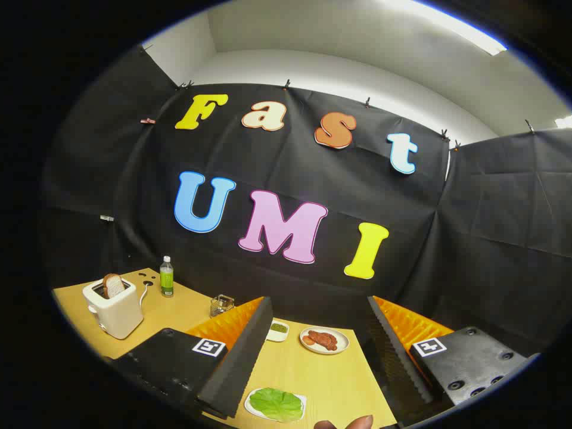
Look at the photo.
**Say the depth of the spot at (242, 228). Answer in inches. No need to be exact.**
34 in

**i need the depth for the spot at (356, 78)
Answer in inches. No need to be exact.**
37 in

**Has the spot at (242, 299) got more than 70 in of space between it and the camera? (yes/no)**
no

**Is the spot at (445, 283) nearer to the point the photo was taken from than the spot at (202, 96)? (yes/no)**
yes

